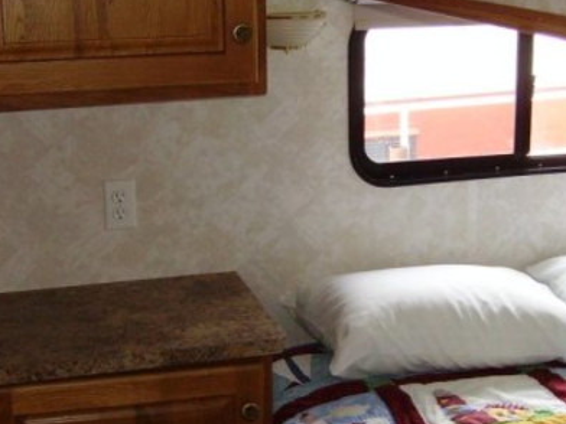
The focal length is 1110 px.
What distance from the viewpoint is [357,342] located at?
243 centimetres

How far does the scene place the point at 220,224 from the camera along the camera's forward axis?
2746mm

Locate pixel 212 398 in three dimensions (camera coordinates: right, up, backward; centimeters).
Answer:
(-14, -39, -230)

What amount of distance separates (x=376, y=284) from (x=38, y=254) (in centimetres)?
80

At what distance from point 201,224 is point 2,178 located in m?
0.48

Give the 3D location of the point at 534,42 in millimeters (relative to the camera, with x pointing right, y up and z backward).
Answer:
(652, 438, -2871)

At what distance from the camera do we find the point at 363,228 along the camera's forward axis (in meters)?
2.85

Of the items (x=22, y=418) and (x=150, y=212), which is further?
(x=150, y=212)

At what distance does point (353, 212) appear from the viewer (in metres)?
2.83

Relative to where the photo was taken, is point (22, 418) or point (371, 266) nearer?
point (22, 418)

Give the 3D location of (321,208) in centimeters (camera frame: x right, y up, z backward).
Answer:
(10, 1, -281)

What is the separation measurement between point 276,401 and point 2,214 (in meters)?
0.78

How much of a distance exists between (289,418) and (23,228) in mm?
791

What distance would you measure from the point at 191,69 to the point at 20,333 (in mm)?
665

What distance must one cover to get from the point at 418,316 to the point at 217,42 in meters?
0.76

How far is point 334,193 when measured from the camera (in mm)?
2811

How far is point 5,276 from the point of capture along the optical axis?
263cm

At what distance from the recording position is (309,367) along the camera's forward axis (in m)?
2.58

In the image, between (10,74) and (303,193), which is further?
(303,193)

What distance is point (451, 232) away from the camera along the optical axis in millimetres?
2914

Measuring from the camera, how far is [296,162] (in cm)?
276
